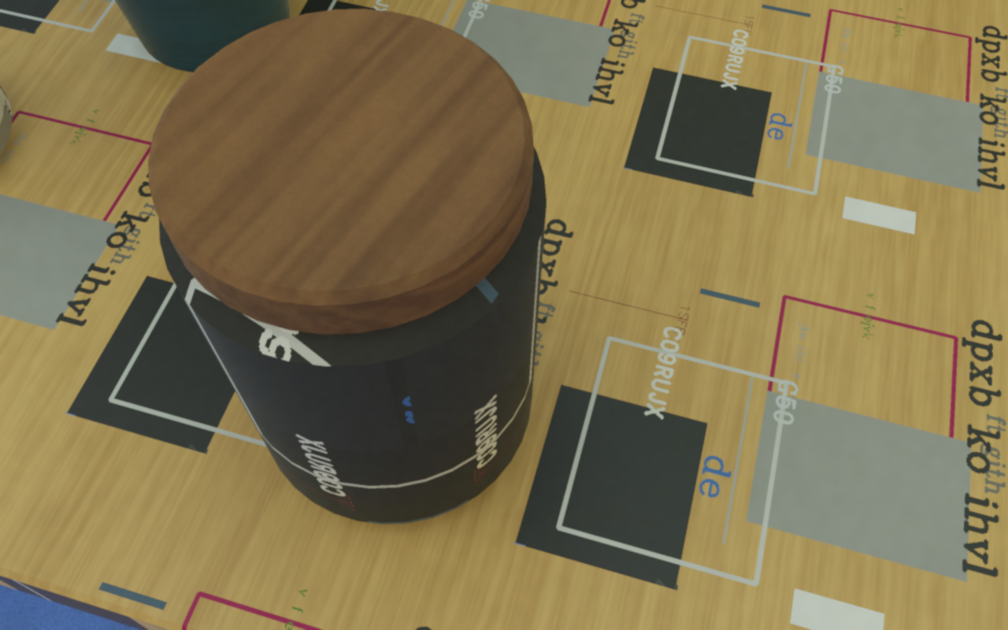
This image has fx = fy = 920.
The 3D distance between the jar located at (361, 253) and the spot at (505, 219) comes to 2.9 cm.
The 3D distance between the spot at (452, 164) and the spot at (74, 307) comes to 19.3 cm.
The 3D distance between the spot at (192, 308) and the spot at (458, 87) comes to 7.3 cm.
